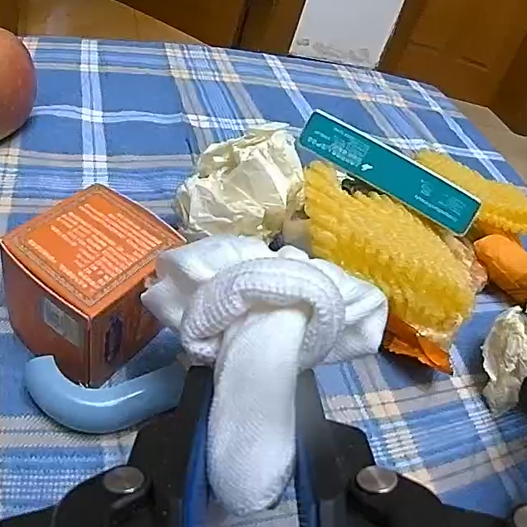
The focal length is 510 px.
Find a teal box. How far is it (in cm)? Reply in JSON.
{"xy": [326, 135], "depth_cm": 22.8}
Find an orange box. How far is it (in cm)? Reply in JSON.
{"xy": [77, 266], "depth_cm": 14.9}
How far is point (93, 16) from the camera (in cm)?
182.9
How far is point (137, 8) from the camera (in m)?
1.963
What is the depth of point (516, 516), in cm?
6.3
